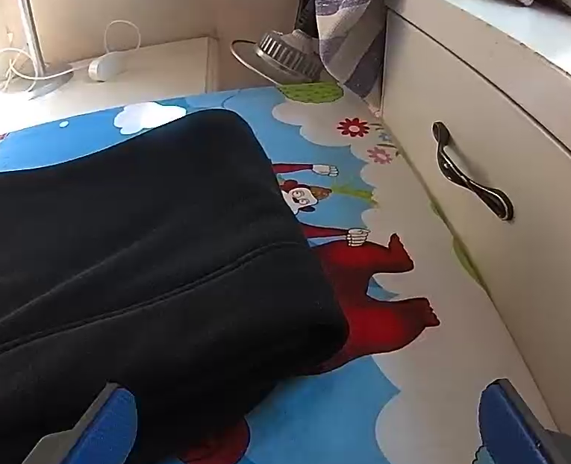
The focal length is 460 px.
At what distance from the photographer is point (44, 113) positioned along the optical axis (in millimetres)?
678

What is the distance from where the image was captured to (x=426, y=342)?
11.27 inches

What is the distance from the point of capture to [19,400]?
175 mm

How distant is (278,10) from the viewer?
0.91m

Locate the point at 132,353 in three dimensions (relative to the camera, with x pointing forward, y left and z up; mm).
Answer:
(193, 69, -54)

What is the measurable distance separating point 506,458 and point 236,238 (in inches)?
7.39

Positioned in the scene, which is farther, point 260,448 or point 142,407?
point 260,448

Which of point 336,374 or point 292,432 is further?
point 336,374

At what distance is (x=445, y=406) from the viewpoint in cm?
25.0

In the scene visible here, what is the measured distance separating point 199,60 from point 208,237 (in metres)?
0.64

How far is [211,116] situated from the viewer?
34.1cm

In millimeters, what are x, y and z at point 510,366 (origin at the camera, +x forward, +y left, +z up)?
(268, -148, -87)

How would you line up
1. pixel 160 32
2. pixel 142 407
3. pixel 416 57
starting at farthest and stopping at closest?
pixel 160 32
pixel 416 57
pixel 142 407

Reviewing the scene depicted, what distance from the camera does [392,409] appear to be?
0.25 meters

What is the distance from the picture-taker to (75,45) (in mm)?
865

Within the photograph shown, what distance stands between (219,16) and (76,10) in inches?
12.17

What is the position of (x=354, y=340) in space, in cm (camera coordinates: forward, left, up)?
(29.0, -4.4, -7.0)

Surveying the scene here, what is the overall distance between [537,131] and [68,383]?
282 millimetres

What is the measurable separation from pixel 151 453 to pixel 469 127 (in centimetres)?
30.9

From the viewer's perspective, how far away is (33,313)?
21.8 cm

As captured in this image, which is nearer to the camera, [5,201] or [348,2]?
[5,201]

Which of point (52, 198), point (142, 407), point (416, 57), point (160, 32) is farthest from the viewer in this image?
point (160, 32)

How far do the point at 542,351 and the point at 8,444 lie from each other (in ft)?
1.00
